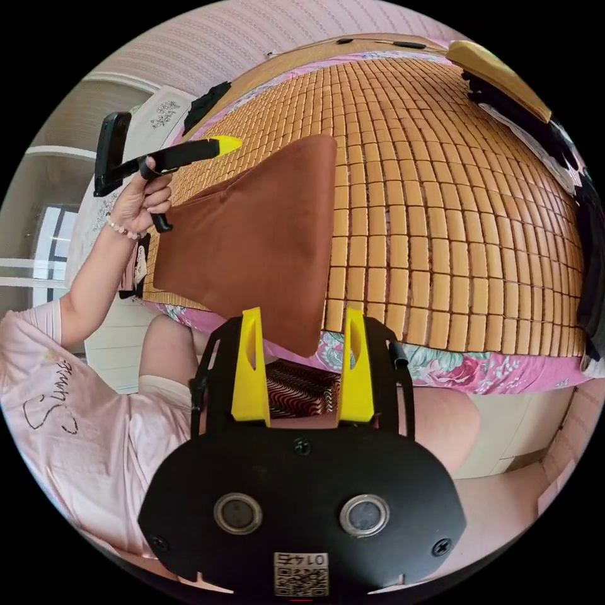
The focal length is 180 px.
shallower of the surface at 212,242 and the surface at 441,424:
The surface at 441,424.
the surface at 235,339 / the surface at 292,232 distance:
176 millimetres.
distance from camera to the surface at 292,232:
220 millimetres.
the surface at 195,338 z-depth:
543 millimetres.
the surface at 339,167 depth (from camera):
205 millimetres.
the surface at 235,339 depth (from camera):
90 millimetres.
